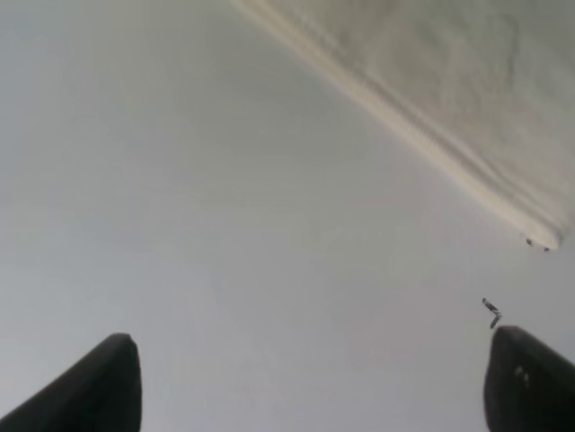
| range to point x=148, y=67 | 18.8 centimeters |
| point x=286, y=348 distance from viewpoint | 20.8 centimeters |
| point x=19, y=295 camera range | 18.9 centimeters |
